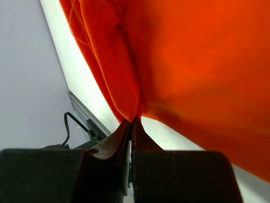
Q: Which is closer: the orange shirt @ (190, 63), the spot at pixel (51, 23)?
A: orange shirt @ (190, 63)
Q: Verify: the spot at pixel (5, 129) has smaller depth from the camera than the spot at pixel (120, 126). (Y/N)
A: N.
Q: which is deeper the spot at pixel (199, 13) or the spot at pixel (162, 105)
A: spot at pixel (162, 105)
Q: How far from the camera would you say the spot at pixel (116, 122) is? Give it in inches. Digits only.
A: 10.9
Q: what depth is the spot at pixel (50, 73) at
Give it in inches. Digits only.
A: 21.1
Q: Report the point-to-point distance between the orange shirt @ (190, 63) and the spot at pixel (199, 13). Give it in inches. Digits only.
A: 1.1
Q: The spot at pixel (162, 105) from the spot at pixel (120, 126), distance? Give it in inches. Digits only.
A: 1.7
